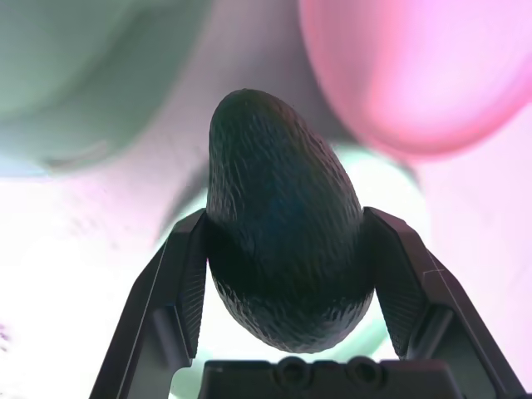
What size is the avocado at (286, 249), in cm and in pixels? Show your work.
Actual span: about 8.4 cm
Opposite edges: (264, 92), (302, 353)
Span in the image = sqrt((302 - 264)^2 + (353 - 92)^2) = 264 px
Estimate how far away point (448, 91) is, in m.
0.189
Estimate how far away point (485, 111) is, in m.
0.198
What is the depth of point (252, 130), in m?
0.098
